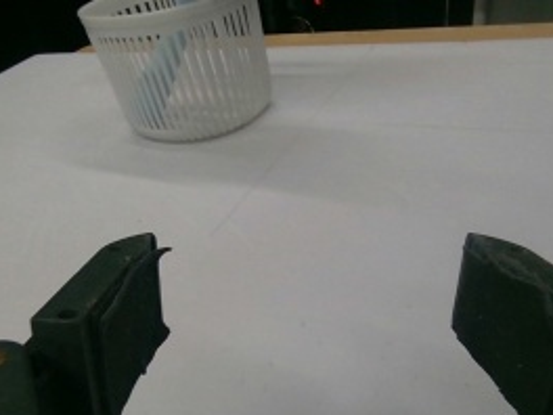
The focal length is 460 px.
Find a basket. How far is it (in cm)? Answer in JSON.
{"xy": [181, 49], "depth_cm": 29.3}
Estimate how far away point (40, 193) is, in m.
0.333
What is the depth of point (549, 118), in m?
0.276
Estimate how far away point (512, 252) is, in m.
0.090
